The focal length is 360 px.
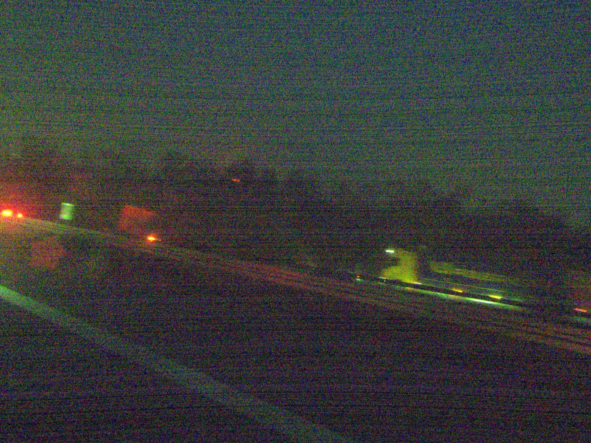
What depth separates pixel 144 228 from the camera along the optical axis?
50932mm

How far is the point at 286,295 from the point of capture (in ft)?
27.9

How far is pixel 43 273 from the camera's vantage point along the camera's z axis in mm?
7405

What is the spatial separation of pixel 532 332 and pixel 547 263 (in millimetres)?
27619

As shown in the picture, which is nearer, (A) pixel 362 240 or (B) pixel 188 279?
(B) pixel 188 279

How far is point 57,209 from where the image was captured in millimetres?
48804

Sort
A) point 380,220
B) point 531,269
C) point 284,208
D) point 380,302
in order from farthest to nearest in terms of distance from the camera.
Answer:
point 380,220 > point 284,208 > point 531,269 > point 380,302

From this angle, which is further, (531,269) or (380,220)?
(380,220)

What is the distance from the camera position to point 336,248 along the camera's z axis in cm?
4710

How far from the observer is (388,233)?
163ft

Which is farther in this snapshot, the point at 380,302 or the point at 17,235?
the point at 17,235

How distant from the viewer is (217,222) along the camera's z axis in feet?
161

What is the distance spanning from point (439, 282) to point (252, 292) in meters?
24.4

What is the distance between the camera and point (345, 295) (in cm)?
630

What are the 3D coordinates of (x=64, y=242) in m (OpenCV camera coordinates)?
(-8.40, 0.76, 13.69)

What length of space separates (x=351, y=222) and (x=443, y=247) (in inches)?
697

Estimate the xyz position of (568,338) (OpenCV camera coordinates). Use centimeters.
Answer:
(357, 147, 457)

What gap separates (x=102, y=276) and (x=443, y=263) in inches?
1049

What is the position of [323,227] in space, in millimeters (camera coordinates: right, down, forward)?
(3613, 794, 46664)

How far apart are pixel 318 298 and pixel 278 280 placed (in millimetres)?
1146

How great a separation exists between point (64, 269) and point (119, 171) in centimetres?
5252

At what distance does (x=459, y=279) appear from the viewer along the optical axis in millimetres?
28501

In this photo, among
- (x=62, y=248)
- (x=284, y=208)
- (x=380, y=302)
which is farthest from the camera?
(x=284, y=208)
